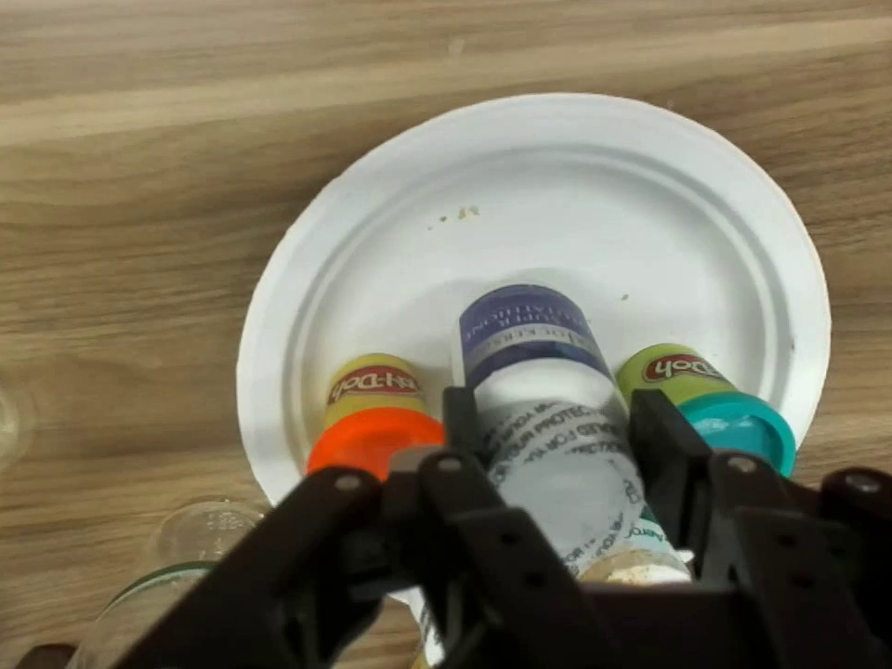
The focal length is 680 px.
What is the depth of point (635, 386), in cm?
25.6
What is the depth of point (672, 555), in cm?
22.8
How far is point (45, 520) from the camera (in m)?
0.285
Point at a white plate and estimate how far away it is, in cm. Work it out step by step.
Location: (634, 212)
Opposite edges: (246, 317), (815, 251)
Apparent size = √((815 - 246)² + (317 - 251)²) = 573 px
True size ≈ 19.6 cm
Depth = focal length × true size / apparent size = 680 × 19.6 / 573 = 23.3 cm
